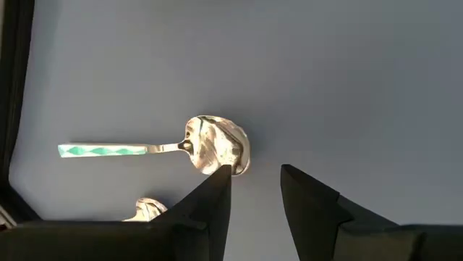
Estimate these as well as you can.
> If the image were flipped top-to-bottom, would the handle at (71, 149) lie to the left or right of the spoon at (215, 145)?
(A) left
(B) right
A
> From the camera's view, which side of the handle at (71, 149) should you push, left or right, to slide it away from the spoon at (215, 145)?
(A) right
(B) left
A
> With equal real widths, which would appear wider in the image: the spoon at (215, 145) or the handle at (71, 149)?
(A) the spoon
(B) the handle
A
